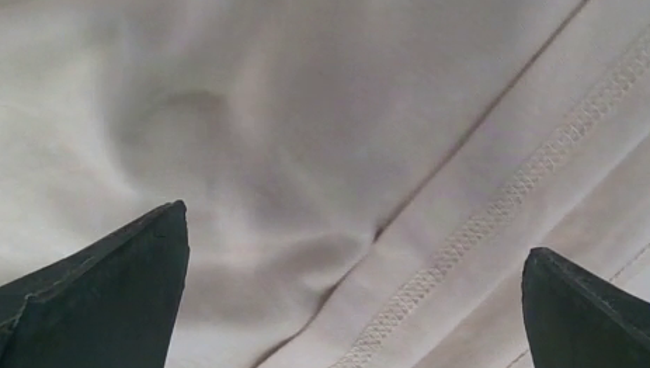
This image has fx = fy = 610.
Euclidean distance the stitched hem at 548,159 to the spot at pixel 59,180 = 13.8 centimetres
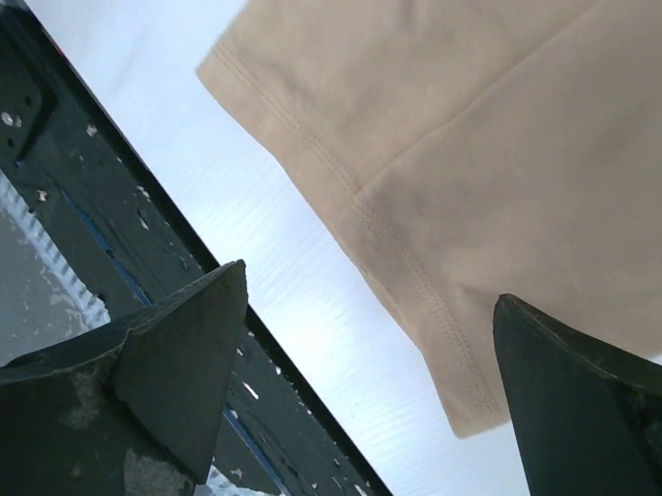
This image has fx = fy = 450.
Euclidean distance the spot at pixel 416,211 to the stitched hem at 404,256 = 2.3 centimetres
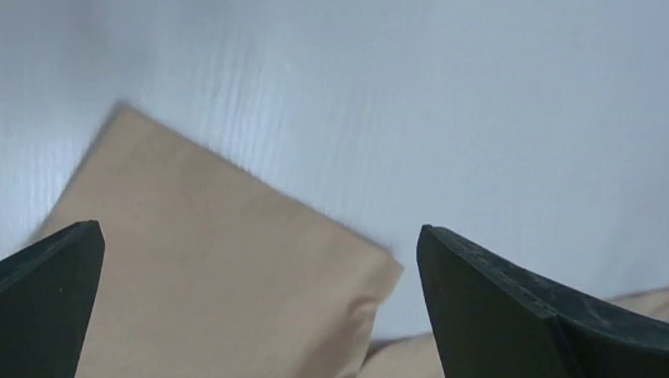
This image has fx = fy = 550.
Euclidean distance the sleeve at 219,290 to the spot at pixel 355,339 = 10.0 centimetres
